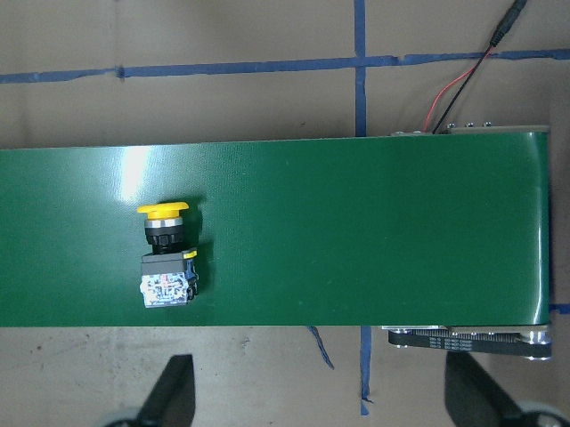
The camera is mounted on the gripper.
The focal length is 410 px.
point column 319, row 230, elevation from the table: 7.0 cm
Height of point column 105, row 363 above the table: 0.0 cm
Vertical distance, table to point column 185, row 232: 7.0 cm
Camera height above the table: 40.4 cm
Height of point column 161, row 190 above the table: 7.0 cm
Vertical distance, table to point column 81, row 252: 7.2 cm
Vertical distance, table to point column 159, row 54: 0.0 cm
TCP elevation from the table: 24.5 cm
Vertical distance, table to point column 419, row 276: 7.1 cm
